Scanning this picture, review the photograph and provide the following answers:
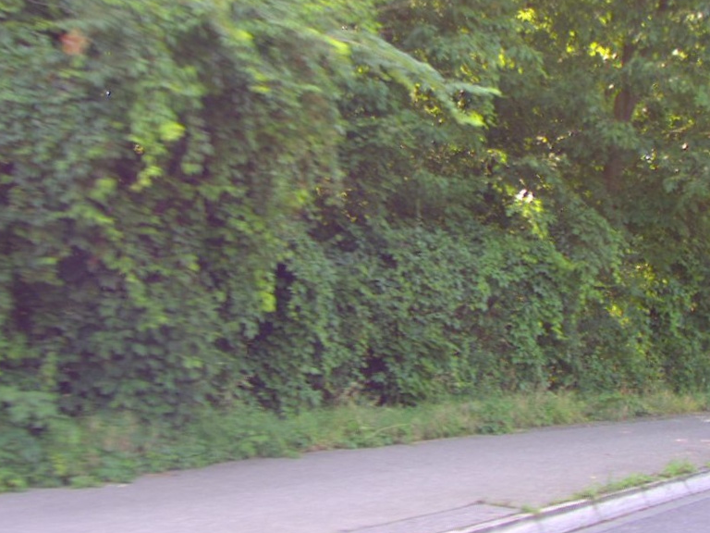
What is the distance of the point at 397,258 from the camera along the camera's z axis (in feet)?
47.2

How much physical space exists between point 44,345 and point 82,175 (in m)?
2.33

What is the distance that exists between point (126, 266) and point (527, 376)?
8.83 m

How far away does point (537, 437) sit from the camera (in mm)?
12499

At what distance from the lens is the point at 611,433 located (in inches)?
522

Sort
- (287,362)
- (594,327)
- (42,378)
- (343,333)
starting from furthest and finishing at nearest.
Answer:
(594,327), (343,333), (287,362), (42,378)

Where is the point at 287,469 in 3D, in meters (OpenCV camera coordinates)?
(-0.65, 1.89, 8.85)

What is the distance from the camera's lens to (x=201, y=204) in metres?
10.5

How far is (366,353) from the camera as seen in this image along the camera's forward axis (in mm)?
13288

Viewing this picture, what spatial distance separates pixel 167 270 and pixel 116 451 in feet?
6.30

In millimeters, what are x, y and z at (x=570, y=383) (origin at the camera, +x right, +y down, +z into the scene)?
(3916, 2115, 18227)

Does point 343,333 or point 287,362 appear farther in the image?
point 343,333

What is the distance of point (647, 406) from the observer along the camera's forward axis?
17.4 metres

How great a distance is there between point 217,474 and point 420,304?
638 cm

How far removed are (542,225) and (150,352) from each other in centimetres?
838

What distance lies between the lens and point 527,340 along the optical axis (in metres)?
15.9

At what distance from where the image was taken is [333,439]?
10786 mm

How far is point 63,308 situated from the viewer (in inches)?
362

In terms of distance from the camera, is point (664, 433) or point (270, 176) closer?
point (270, 176)

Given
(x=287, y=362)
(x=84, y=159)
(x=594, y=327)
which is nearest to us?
(x=84, y=159)

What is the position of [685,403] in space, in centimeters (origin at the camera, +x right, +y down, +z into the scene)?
(586, 244, 1822)

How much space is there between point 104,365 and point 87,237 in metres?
1.53

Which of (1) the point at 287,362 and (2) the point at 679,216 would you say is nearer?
(1) the point at 287,362
